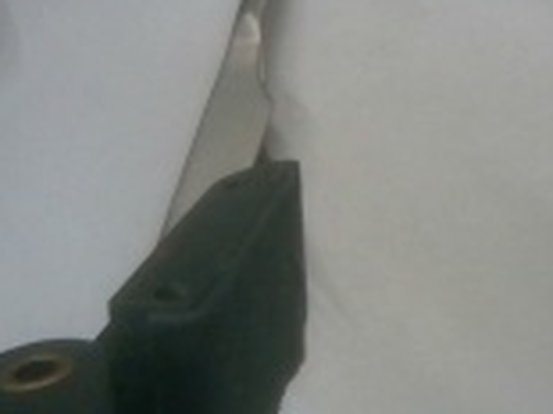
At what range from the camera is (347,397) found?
206 millimetres

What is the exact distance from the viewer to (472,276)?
0.690 feet

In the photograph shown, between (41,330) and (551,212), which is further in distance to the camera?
(41,330)

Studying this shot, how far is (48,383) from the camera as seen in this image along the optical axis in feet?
0.236

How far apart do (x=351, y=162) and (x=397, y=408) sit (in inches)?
3.04

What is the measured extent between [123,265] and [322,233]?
0.061 m

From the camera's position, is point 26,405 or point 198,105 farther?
point 198,105

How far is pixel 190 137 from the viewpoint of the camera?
0.264 meters

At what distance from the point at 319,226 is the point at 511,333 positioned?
0.065 meters

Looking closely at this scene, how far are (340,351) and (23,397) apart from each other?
0.489ft

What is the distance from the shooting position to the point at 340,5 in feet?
0.896

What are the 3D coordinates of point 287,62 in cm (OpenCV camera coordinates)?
(0.4, -4.9, 26.8)

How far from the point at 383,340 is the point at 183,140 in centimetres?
9.8

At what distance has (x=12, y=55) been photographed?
0.307 meters

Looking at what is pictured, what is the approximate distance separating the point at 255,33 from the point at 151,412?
0.202m

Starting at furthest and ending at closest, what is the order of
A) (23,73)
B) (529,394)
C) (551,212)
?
1. (23,73)
2. (551,212)
3. (529,394)

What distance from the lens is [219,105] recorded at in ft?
0.807

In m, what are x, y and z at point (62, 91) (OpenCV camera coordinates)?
(-0.072, -0.041, 0.291)

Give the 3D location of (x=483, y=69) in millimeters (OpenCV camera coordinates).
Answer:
(66, -44, 242)

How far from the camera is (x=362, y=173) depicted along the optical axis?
237 millimetres

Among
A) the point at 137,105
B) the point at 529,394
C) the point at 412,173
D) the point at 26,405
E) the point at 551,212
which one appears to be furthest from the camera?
the point at 137,105

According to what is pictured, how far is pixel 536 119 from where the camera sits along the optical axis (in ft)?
0.745

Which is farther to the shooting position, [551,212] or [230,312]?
[551,212]
